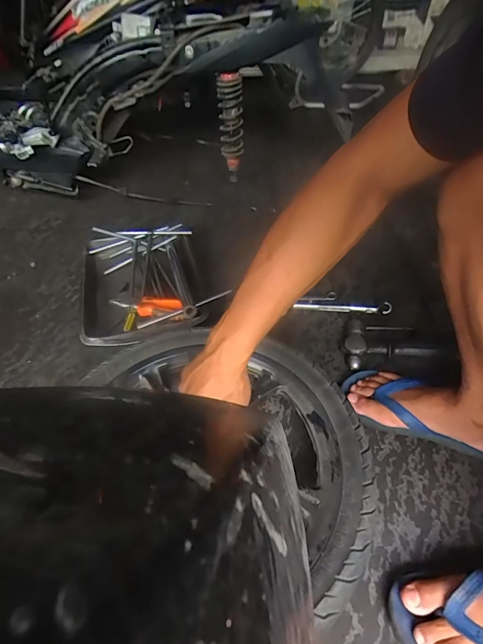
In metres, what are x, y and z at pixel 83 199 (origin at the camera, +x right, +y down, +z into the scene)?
(-0.457, -0.356, 1.067)

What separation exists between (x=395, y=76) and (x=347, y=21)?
36.7cm

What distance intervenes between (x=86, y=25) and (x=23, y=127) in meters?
0.469

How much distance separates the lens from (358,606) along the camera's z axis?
1.432ft

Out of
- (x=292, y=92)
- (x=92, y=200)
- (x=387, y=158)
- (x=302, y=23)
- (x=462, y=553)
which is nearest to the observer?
(x=387, y=158)

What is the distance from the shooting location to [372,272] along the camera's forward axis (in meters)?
0.823

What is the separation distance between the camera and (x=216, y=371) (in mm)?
411

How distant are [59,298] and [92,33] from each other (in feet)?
2.939

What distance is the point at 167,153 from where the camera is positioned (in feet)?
4.693

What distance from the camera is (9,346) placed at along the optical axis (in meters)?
0.726

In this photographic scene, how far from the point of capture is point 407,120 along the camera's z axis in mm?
304

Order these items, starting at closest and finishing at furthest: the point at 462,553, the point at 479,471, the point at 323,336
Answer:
1. the point at 462,553
2. the point at 479,471
3. the point at 323,336

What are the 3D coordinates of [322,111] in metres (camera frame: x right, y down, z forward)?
(0.295, -0.772, 1.349)

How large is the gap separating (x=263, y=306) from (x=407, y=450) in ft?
1.171

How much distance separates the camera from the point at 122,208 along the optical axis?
1.033 meters

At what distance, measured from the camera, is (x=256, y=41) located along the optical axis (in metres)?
0.792

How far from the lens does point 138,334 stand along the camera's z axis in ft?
2.248

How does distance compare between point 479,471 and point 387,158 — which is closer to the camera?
point 387,158

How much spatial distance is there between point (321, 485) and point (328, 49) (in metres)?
1.569

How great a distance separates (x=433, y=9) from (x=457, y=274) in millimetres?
1768

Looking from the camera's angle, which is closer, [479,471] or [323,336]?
[479,471]

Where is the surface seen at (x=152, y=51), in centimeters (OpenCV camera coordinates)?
(-19.7, -59.6, 81.1)

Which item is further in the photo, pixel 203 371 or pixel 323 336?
pixel 323 336
